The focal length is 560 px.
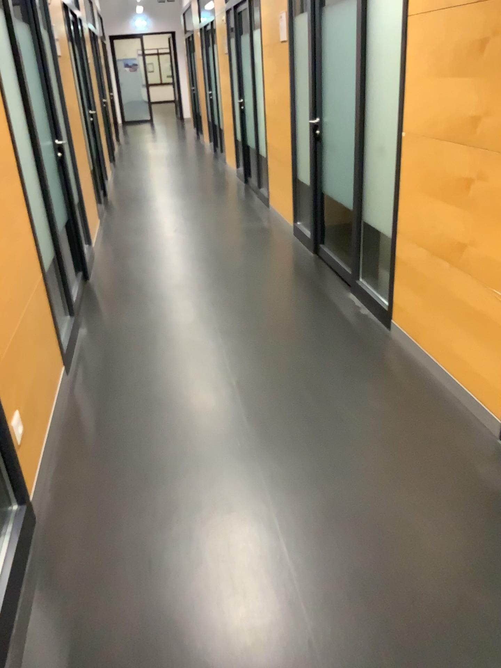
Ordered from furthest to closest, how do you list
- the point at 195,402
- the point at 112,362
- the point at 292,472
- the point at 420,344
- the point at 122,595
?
1. the point at 112,362
2. the point at 420,344
3. the point at 195,402
4. the point at 292,472
5. the point at 122,595

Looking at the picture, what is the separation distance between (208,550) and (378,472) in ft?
2.31

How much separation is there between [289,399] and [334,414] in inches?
9.4

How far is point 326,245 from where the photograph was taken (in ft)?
15.2

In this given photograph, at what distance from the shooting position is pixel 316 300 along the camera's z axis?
3.67 meters

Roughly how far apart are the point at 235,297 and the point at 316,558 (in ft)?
7.42

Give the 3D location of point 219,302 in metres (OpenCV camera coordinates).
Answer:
(-0.20, -0.16, 3.73)

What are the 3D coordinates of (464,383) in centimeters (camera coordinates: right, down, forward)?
(94, 25, 246)

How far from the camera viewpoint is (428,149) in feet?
8.10

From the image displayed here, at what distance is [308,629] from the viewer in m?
1.54

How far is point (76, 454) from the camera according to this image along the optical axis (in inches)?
91.5

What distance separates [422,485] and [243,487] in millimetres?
653

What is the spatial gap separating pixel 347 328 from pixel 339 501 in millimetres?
1427

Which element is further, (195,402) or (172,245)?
(172,245)

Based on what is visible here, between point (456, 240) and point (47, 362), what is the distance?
1750 millimetres

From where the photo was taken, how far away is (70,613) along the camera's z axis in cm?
163

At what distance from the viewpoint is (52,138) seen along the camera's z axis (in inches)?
143

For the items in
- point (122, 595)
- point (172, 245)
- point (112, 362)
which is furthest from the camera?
point (172, 245)

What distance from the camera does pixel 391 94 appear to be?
2828 millimetres

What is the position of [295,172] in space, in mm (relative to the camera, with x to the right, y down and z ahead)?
(405, -1374, 4980)

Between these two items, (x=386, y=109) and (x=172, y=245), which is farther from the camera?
(x=172, y=245)

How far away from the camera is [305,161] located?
473cm
